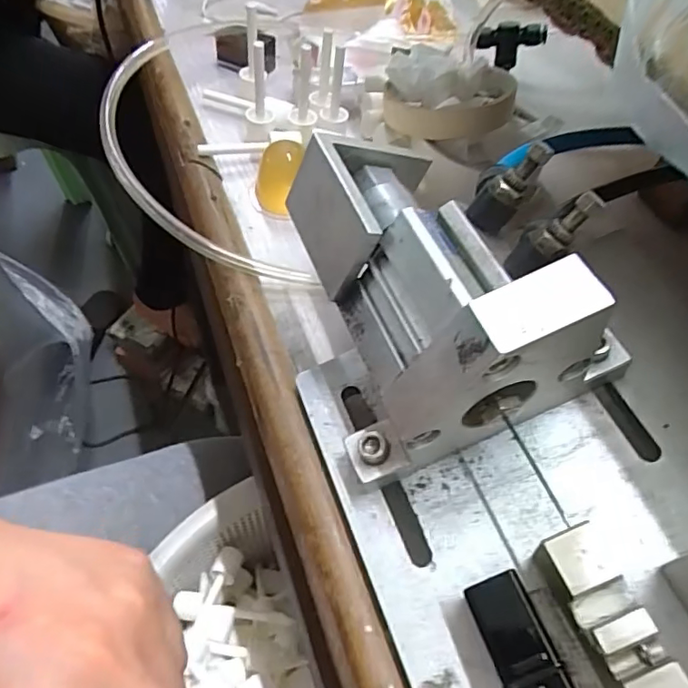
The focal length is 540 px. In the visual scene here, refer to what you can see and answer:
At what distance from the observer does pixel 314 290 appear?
292 millimetres

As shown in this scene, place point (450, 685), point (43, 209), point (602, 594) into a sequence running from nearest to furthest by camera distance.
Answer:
1. point (602, 594)
2. point (450, 685)
3. point (43, 209)

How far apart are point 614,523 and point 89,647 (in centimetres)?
16.6

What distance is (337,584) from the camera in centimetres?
20.1

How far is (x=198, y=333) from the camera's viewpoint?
3.257ft

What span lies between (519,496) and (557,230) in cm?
9.6

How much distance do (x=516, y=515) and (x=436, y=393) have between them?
0.061 metres

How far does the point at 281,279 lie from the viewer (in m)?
0.289

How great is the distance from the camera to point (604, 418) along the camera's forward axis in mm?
205

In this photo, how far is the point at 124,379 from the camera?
1059 mm

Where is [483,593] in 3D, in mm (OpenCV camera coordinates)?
(44, 78, 171)

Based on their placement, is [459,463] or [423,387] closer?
[423,387]

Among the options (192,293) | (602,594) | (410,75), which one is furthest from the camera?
(192,293)

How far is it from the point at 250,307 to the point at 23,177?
1412 mm

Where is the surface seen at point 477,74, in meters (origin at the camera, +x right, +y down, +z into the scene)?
(0.085, -0.171, 0.346)

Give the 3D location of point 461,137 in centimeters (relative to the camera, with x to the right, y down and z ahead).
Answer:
(7.2, -12.6, 33.1)

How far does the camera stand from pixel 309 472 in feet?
0.735

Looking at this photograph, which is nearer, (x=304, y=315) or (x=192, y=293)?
(x=304, y=315)

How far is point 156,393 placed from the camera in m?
1.059

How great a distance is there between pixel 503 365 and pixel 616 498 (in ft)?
0.241

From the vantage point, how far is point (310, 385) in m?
0.240

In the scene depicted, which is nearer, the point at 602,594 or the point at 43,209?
the point at 602,594

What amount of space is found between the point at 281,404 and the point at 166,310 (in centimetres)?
83.6
